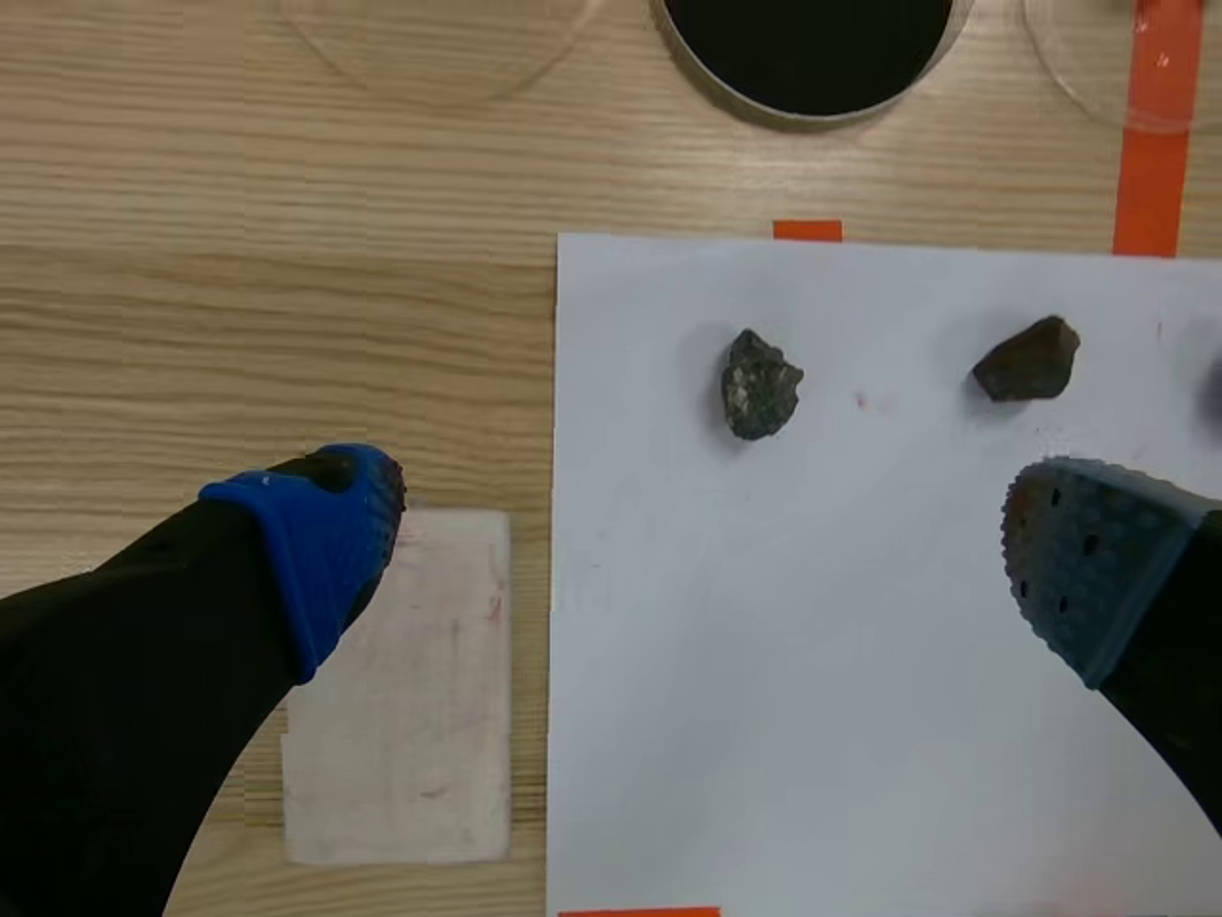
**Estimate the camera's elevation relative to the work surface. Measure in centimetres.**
21.4

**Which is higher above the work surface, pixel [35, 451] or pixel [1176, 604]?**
pixel [1176, 604]

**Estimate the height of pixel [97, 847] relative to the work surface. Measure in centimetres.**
15.2

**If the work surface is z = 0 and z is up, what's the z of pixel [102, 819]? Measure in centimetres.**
15.2

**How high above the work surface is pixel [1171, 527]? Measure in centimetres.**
14.4

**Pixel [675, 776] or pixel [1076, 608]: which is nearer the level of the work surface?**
pixel [675, 776]

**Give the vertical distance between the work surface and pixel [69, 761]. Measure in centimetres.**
15.4

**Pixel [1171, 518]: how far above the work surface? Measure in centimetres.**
14.4

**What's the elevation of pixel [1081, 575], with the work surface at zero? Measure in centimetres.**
13.0

